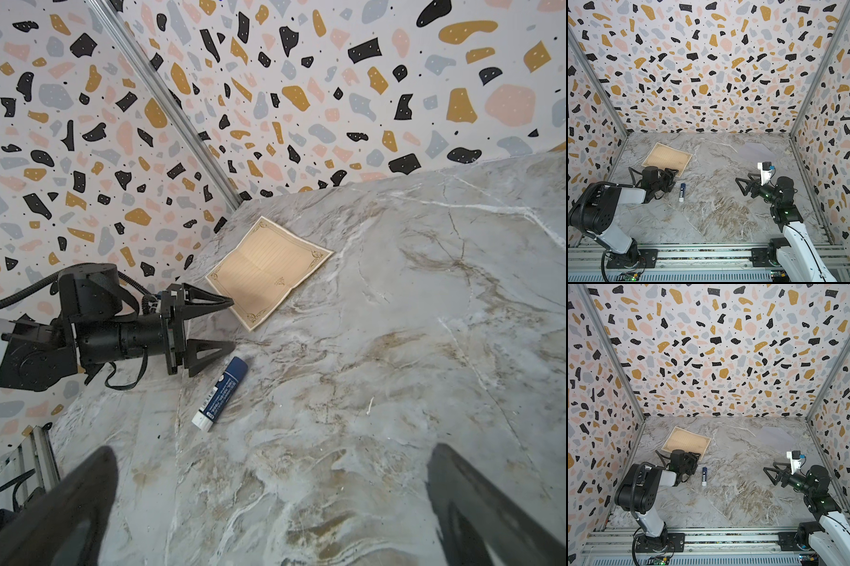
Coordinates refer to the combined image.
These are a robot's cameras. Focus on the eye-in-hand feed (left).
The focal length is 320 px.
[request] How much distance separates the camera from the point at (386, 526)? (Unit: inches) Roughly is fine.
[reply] The point at (386, 526) sits about 10 inches away.
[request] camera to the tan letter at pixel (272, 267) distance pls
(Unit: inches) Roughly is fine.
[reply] Depth: 24 inches.
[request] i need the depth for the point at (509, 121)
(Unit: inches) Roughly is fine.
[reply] Roughly 18 inches from the viewpoint.
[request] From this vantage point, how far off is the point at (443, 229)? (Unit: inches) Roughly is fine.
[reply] Close to 17 inches.
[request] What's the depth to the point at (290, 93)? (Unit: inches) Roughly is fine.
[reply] It's 25 inches away.
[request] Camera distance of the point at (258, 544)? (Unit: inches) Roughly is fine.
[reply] 12 inches, roughly.
